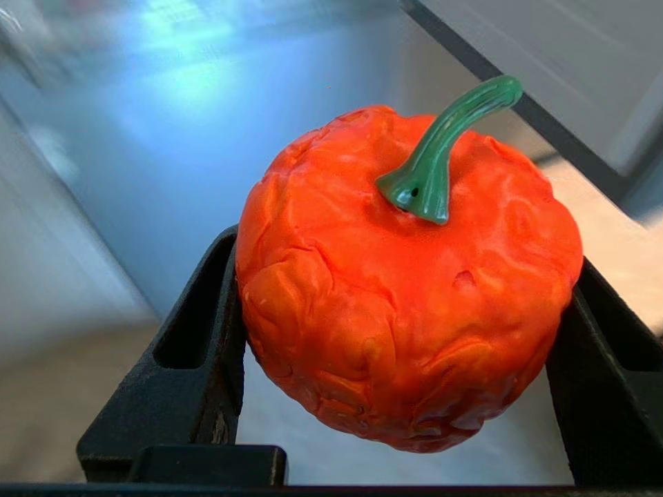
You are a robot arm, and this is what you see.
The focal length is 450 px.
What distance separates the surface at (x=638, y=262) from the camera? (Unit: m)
1.335 m or so.
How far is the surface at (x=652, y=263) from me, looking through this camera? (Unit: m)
About 1.331 m from the camera.
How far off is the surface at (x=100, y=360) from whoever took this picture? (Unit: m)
I'd say 1.210 m.
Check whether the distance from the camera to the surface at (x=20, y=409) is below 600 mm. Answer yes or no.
no
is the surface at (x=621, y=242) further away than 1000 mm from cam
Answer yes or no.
yes
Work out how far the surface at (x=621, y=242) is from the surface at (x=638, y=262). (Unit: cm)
About 8.1 cm.
